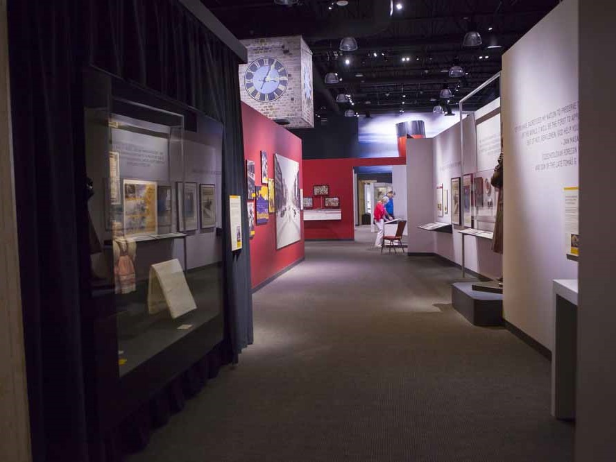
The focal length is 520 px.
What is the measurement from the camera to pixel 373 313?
6.39 m

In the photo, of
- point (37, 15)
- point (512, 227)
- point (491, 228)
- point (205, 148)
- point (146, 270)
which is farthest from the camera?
point (491, 228)

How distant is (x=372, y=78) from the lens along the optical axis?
1711 cm

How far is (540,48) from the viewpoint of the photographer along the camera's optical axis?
4.57m

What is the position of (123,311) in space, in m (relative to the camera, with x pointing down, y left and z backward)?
(0.53, 1.21, -3.40)

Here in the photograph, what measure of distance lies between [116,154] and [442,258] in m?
9.91

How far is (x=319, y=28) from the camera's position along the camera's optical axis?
9227mm

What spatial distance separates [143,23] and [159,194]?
1107 millimetres

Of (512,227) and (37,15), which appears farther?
(512,227)

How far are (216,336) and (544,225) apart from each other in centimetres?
298

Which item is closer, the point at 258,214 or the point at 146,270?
the point at 146,270

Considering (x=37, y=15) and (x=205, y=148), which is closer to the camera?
(x=37, y=15)

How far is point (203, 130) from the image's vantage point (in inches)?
149

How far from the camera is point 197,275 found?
12.4 feet

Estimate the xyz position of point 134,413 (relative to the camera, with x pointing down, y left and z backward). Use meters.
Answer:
(1.06, 1.00, -2.99)

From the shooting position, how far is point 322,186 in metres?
17.5

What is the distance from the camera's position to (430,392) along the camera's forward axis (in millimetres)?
3804

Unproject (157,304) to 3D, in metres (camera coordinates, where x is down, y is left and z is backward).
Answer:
(0.49, 1.00, -3.45)

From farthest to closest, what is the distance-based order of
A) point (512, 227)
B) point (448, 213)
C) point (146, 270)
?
point (448, 213), point (512, 227), point (146, 270)

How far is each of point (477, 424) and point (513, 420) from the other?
0.26 meters

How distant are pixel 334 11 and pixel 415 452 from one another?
11180mm

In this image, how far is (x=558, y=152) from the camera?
4.29m

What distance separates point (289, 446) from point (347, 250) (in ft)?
37.6
